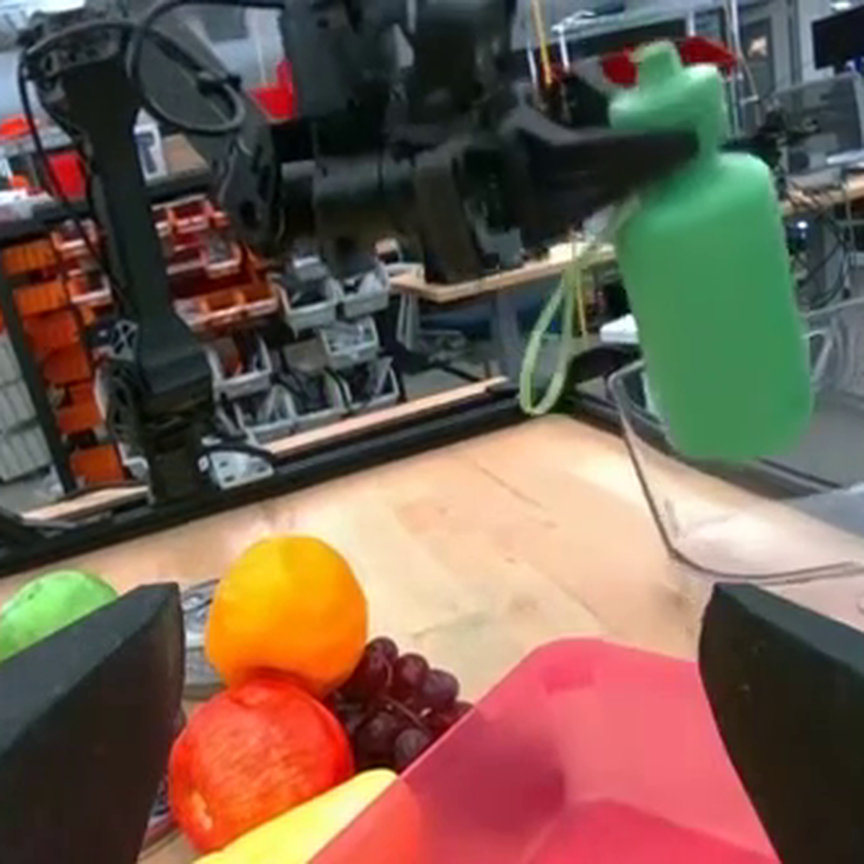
Considering only the red apple near (259, 751) and the green apple near (63, 593), is the red apple near (259, 751) in the background or the foreground?
Answer: the foreground
If the gripper sweeps from the far left of the camera view to the far right, does it pass the red apple near (259, 751) before or after passing its current position?
Answer: before
To bring the green apple near (63, 593) horizontally closer to the green bottle near (702, 234), is moving it rightward in the image the wrong way?
Answer: no
In standard image pixel coordinates, would the check x(the green apple near (63, 593)) > x(the green bottle near (702, 234)) pass?
Answer: no
Sorting the red apple near (259, 751) and the green bottle near (702, 234) by pixel row counted from the top, smallest first, which ends up first in the list: the red apple near (259, 751) or the green bottle near (702, 234)?
Answer: the green bottle
Is `depth(the red apple near (259, 751)) - depth(the green apple near (63, 593))` negative or positive?
Answer: negative
